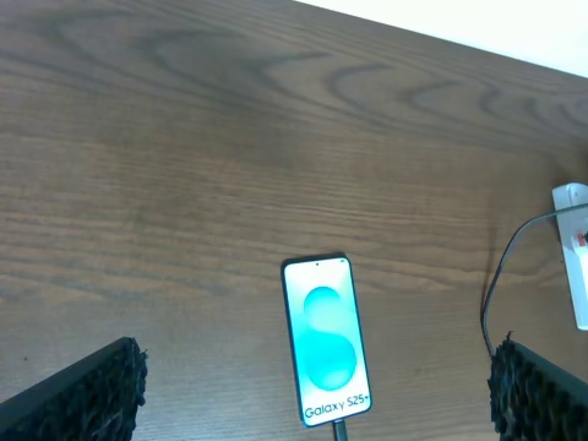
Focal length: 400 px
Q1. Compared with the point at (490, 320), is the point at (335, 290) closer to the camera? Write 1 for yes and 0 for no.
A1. 1

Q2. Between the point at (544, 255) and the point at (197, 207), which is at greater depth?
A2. point at (544, 255)

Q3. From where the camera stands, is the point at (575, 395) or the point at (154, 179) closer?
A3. point at (575, 395)

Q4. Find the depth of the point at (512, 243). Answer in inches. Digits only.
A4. 20.2

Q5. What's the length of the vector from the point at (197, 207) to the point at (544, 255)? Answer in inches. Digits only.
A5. 18.4

